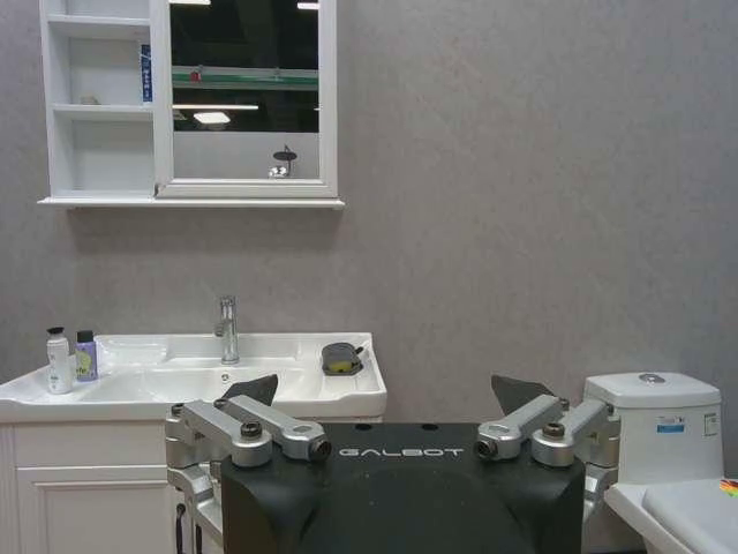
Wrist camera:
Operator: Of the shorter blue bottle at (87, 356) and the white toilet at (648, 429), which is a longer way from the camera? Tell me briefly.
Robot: That's the white toilet.
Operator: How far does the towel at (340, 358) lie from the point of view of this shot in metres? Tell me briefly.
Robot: Its depth is about 1.2 meters.
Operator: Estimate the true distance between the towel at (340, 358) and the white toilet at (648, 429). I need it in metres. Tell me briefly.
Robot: Roughly 0.9 meters.
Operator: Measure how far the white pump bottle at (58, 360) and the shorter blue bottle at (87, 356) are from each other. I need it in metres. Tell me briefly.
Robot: The distance is about 0.1 meters.
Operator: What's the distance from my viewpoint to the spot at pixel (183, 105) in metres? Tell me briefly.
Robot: 1.2 meters.
